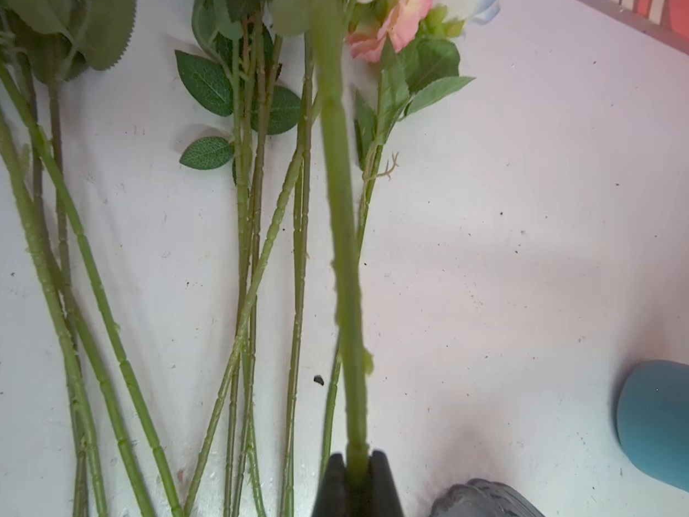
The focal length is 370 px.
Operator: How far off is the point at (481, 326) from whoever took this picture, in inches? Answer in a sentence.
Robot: The camera is separated from the point at (481, 326) by 11.8 in.
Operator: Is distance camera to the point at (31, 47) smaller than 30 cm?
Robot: yes
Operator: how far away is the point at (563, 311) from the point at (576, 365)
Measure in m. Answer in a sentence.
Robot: A straight line from the point at (576, 365) to the point at (563, 311) would be 0.046 m long.
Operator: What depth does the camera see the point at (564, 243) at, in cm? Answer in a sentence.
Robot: The camera sees the point at (564, 243) at a depth of 33.4 cm.
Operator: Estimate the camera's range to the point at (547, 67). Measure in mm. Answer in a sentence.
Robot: The range from the camera to the point at (547, 67) is 344 mm.
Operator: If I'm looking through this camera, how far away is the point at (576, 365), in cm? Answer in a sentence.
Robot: The distance between the lens and the point at (576, 365) is 32.8 cm.
